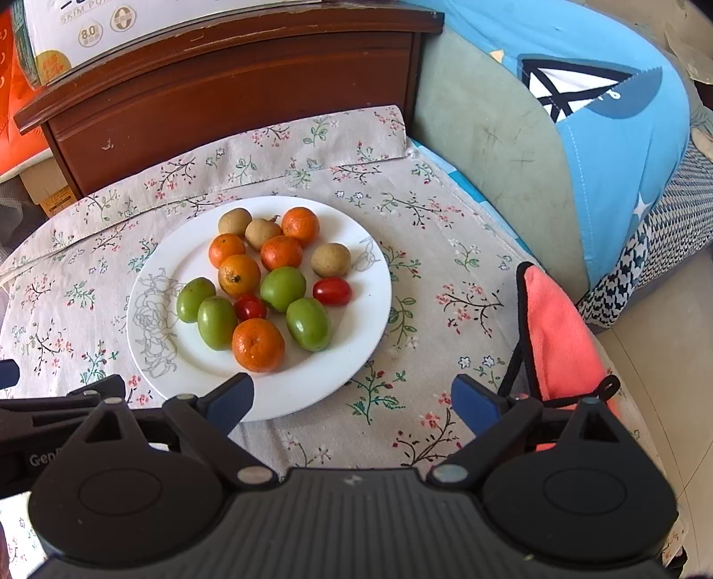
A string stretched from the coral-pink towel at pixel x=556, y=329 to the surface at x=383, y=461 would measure 16.0 centimetres.
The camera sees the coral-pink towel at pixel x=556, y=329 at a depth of 21.8 centimetres.
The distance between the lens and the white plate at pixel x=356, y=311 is 23.1 centimetres.
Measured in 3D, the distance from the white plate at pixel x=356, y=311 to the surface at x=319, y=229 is 7.7 centimetres.
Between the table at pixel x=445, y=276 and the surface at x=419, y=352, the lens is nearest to the surface at x=419, y=352.
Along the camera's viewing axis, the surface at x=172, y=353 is 20.6 centimetres out.
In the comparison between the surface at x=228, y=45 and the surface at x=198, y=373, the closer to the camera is the surface at x=198, y=373.
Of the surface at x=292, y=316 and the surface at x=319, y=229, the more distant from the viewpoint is the surface at x=319, y=229.
